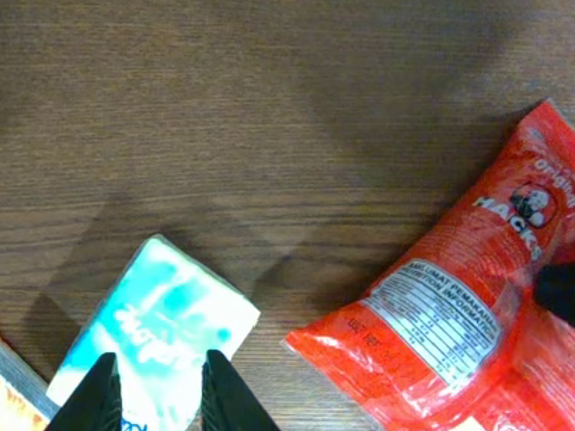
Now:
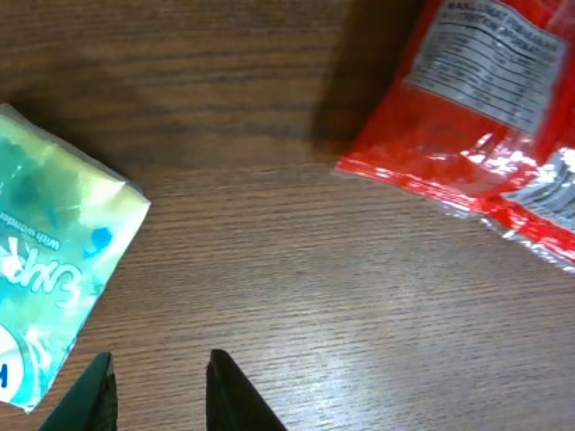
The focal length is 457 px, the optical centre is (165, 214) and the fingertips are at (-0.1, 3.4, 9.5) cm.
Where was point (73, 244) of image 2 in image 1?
[204, 339]
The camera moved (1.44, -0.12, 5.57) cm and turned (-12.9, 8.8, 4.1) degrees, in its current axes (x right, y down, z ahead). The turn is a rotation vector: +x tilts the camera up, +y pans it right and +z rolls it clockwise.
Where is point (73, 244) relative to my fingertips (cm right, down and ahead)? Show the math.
In image 1: (204, 339)
Lens distortion: small
With the camera's turn undone = (204, 339) rotated by (12.9, -8.8, -4.1) degrees = (138, 232)
Shift in x = 138 - 73 = 65 px
Pixels from centre = 138 - 165 = -27 px
Depth = (focal length * move right - pixels from centre * move ahead) / shift = (457 * 1.44 - (-27) * 5.57) / 65 = (658.08 - (-150.39)) / 65 = 808.47 / 65 = 12.4 cm
Right of the camera = (x - centre x) * depth / focal length = (73 - 165) * 12.4 / 457 = -2.5 cm
Down from the camera = (y - centre y) * depth / focal length = (244 - 214) * 12.4 / 457 = 0.8 cm
Offset = (right, down, depth) - fingertips = (-2.5, 0.8, 12.4) - (-0.1, 3.4, 9.5) = (-2.4, -2.6, 2.9) cm
Would closing now pinch that exact spot? no
